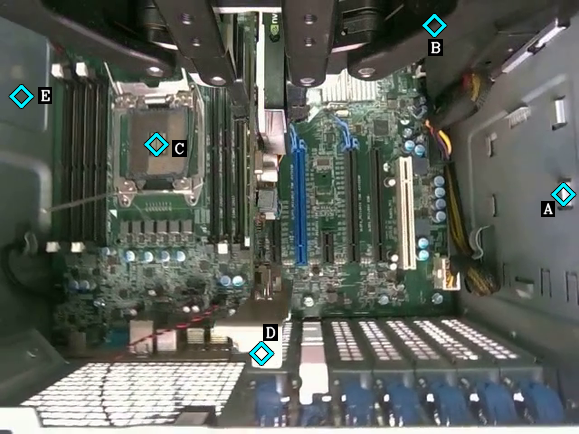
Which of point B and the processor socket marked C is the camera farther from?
the processor socket marked C
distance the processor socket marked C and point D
around 22.4 centimetres
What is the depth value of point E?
around 26.8 centimetres
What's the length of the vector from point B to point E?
around 30.7 centimetres
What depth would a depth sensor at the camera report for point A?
around 16.3 centimetres
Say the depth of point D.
around 12.1 centimetres
